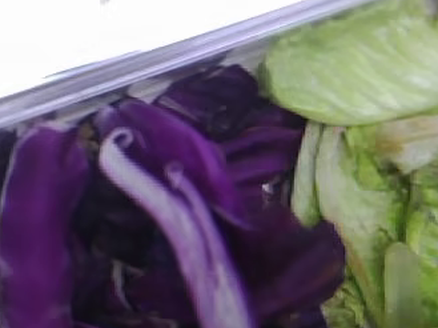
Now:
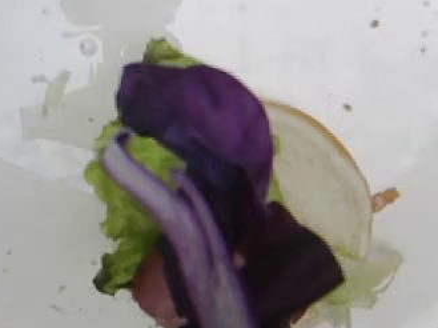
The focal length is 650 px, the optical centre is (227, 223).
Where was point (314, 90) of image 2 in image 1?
out of view
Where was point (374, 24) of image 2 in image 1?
out of view
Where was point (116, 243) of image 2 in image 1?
out of view
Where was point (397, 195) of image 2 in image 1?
out of view
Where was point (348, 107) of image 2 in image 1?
out of view
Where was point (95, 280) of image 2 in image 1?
out of view
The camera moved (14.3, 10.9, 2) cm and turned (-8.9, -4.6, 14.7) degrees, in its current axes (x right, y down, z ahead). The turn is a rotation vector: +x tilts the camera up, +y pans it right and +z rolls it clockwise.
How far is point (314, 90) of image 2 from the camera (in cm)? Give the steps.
Match in image 1: out of view, so can't triangulate
Depth ~ 23.1 cm
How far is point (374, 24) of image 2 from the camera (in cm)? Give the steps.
Match in image 1: out of view, so can't triangulate
Depth ~ 22.7 cm
